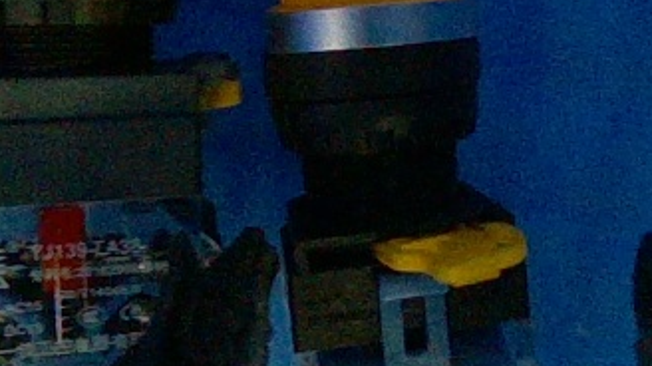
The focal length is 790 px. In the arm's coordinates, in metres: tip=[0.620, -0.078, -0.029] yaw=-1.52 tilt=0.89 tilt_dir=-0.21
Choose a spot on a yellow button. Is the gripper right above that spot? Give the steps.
Yellow button: pixel (370, 110)
Spot straight below the gripper: (434, 258)
Error right in the picture: about -0.009 m
Error up in the picture: about 0.019 m
Picture right, in the arm's axes = (cos(yaw), sin(yaw)) = (cos(-1.52), sin(-1.52)) = (0.051, -0.999)
Picture up, in the arm's axes = (-sin(yaw), cos(yaw)) = (0.999, 0.051)
Move = error right * picture right + error up * picture up = -0.009 * (0.051, -0.999) + 0.019 * (0.999, 0.051) = (0.019, 0.010) m
New position = tip + move = (0.620, -0.078) + (0.019, 0.010) = (0.639, -0.068) m
Length of the move = sqrt(0.019^2 + 0.010^2) = 0.021 m
Lined up (within 0.02 m)? 0.021 >= 0.02, so no
